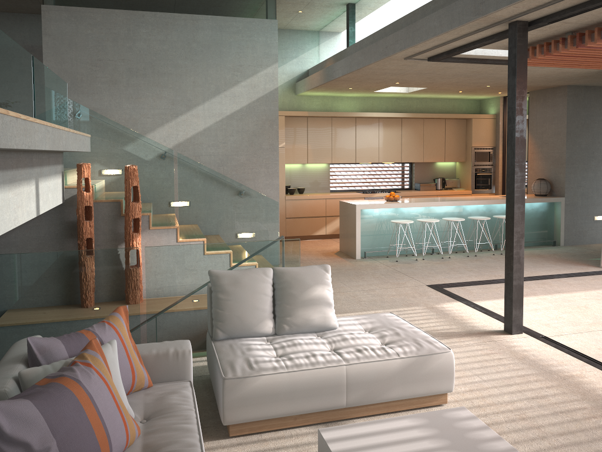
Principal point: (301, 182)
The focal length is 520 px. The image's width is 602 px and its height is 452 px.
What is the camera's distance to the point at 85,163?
5.88 meters

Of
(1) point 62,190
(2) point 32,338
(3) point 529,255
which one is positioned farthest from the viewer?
(3) point 529,255

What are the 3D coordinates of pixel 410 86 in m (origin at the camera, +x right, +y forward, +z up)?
(2.01, 9.56, 1.76)

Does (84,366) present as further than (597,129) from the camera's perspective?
No

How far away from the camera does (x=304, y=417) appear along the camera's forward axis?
3297 millimetres

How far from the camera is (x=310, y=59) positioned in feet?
35.7

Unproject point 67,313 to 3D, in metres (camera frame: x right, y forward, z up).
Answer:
(-1.86, 4.15, -1.05)

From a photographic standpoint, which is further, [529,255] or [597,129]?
[597,129]

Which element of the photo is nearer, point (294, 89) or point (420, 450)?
point (420, 450)

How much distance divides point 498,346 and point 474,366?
1.84ft

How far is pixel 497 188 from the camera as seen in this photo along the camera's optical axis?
11.5 m

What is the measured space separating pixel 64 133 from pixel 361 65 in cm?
434

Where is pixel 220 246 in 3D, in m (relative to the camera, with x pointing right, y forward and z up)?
(-0.69, 4.45, -0.55)

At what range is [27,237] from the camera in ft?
19.4

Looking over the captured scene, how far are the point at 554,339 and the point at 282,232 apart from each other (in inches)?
239

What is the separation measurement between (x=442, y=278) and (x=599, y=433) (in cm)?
402

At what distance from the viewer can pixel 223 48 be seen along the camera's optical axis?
7772 mm

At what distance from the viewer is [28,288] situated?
406 centimetres

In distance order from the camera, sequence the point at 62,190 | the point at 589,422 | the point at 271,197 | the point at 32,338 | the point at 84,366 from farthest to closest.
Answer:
the point at 271,197 > the point at 62,190 > the point at 589,422 > the point at 32,338 > the point at 84,366

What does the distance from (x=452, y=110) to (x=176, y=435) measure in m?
10.6

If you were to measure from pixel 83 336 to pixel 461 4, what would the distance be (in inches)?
169

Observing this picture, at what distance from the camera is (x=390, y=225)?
8.84 m

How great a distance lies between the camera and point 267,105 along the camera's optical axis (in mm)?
7997
